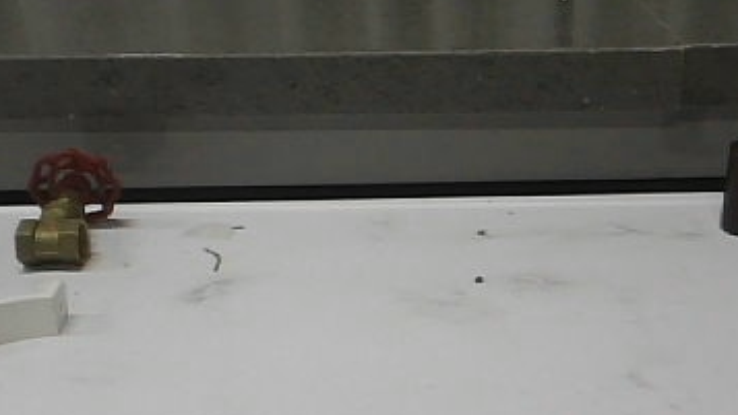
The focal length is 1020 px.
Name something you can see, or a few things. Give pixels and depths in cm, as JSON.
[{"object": "brass valve red handle", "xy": [79, 186], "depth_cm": 60.0}]
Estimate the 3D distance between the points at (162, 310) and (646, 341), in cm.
24.3
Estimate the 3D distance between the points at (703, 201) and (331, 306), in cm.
26.2
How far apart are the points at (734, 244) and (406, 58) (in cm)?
22.5
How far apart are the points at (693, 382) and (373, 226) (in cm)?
24.4
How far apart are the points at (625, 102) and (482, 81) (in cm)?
8.9
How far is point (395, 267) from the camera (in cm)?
57.0
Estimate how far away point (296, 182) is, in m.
0.666
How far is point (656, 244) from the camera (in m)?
0.589
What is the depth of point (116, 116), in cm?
63.0
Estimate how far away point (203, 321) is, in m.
0.513
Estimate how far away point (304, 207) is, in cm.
64.8
